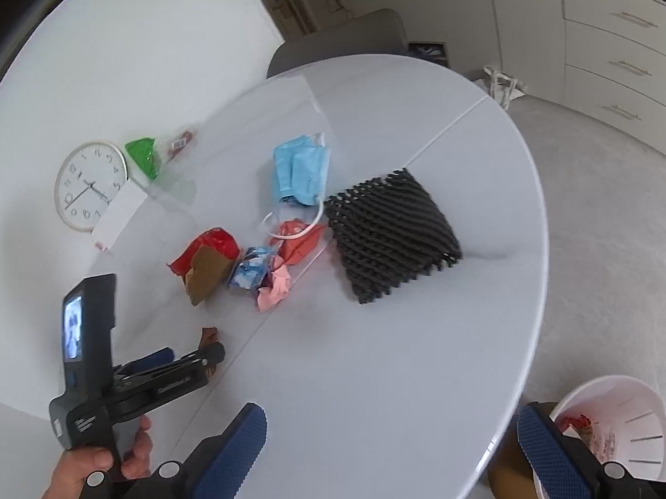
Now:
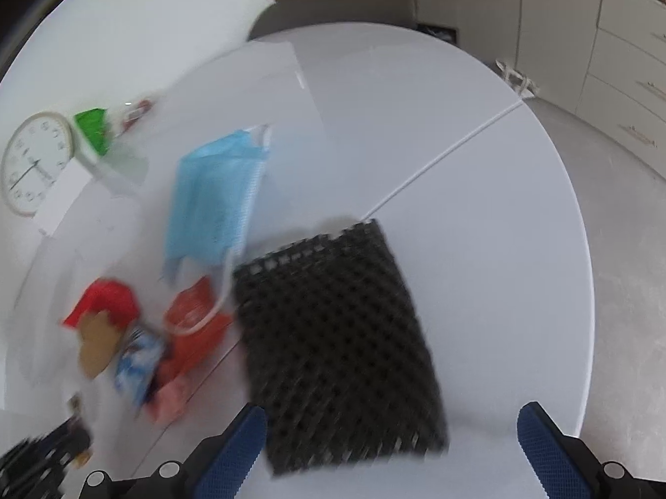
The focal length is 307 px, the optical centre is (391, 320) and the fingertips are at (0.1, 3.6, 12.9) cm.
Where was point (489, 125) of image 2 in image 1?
[465, 115]
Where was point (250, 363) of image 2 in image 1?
[340, 249]
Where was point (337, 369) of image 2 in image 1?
[394, 241]
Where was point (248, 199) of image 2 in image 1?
[324, 169]
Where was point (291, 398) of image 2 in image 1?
[367, 261]
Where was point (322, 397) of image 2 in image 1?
[387, 255]
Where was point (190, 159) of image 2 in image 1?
[280, 149]
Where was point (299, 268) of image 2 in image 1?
[365, 193]
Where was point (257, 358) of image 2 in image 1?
[344, 245]
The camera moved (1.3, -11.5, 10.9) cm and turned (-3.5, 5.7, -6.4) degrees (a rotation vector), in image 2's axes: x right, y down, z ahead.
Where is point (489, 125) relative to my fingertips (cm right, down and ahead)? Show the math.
Same point in image 1: (465, 115)
Lens distortion: too large to triangulate
Depth ≈ 21.5 cm
Right of the camera ≈ 8.4 cm
Down from the camera ≈ -16.8 cm
From the fingertips = (right, down, depth) - fingertips = (8.4, -16.8, 21.5) - (0.1, 3.6, 12.9) = (8.3, -20.4, 8.6) cm
Is that point where the fingertips would close? no
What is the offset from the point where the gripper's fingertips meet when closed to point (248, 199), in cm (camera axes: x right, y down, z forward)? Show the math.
Same point in image 1: (324, 169)
Lens distortion: too large to triangulate
Depth ≈ 18.5 cm
Right of the camera ≈ -10.0 cm
Down from the camera ≈ -8.5 cm
From the fingertips = (right, down, depth) - fingertips = (-10.0, -8.5, 18.5) - (0.1, 3.6, 12.9) = (-10.1, -12.1, 5.6) cm
Is that point where the fingertips would close? no
